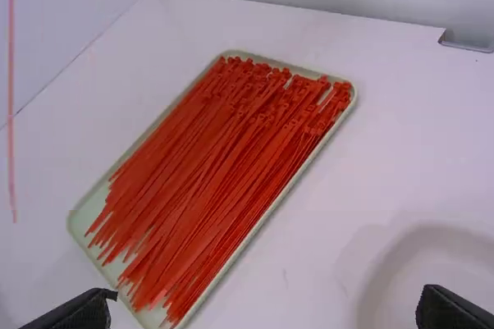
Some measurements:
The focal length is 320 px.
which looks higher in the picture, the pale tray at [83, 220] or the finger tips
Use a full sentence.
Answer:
The pale tray at [83, 220] is higher in the picture.
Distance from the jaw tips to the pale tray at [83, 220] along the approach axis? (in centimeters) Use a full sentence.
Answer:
Looking down the gripper's axis, the fingertips are behind the pale tray at [83, 220] by 31.6 centimetres.
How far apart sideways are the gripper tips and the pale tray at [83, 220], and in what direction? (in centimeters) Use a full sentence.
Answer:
Laterally, the pale tray at [83, 220] lies away from the gripper tips by 25.8 centimetres to the left.
